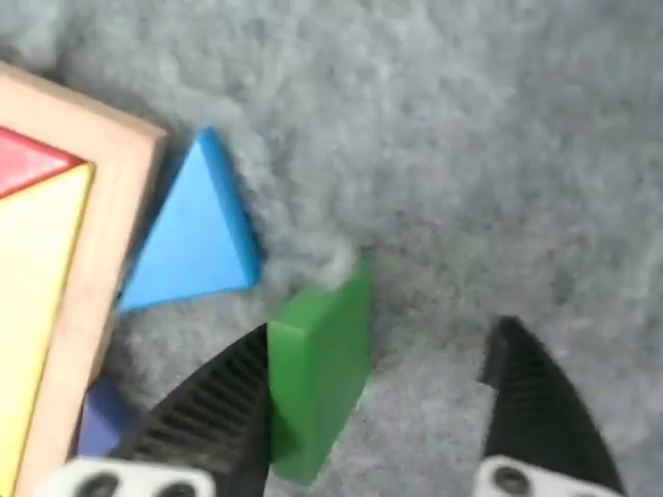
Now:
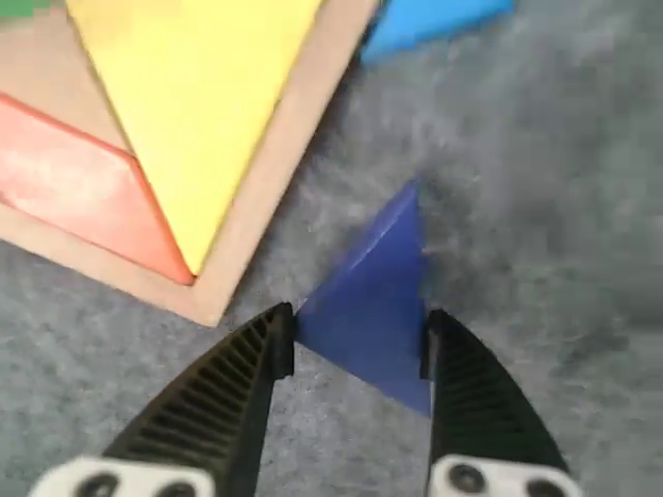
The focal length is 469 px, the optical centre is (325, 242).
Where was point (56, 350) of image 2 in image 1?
out of view
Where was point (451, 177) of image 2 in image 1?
hidden
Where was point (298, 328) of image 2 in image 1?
out of view
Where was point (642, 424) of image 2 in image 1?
out of view
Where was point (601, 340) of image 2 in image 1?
out of view
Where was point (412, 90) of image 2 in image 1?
[186, 314]
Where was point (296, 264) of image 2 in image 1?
hidden
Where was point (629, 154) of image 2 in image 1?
[427, 356]
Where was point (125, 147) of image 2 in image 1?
out of view
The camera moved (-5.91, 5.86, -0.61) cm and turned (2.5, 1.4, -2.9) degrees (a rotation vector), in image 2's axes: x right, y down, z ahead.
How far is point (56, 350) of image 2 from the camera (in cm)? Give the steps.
In image 1: out of view, so can't triangulate
Depth ≈ 14.2 cm
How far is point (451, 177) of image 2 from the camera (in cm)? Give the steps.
In image 1: hidden, so can't triangulate
Depth ≈ 12.6 cm
